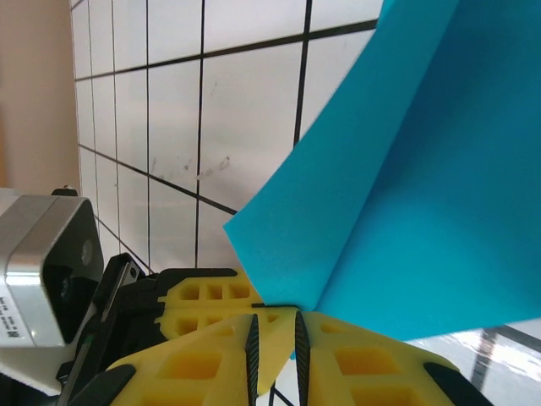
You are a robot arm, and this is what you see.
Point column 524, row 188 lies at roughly 9.8 cm from the camera.
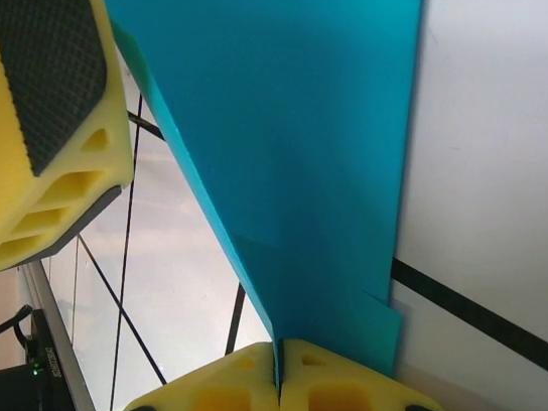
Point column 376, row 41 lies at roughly 7.3 cm from the camera.
